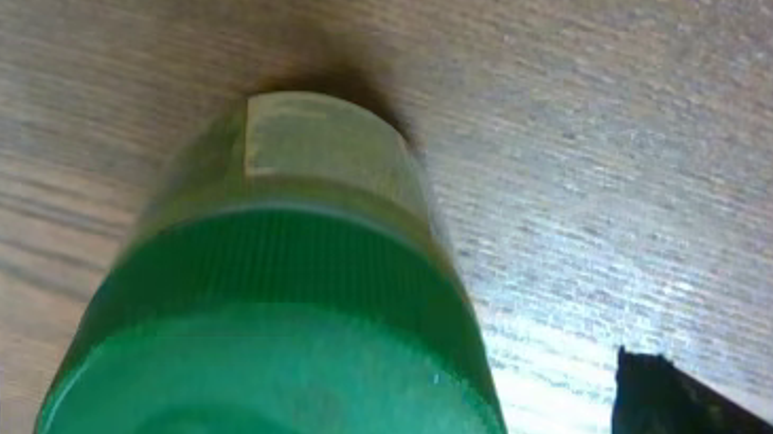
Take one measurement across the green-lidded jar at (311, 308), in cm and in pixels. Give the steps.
Actual size ≈ 5.3 cm
Edge pixels: (90, 308), (471, 308)
Apparent size = 471 − 90 = 381 px
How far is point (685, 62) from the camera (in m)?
0.15
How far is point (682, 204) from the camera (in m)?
0.16
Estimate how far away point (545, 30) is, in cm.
15.1
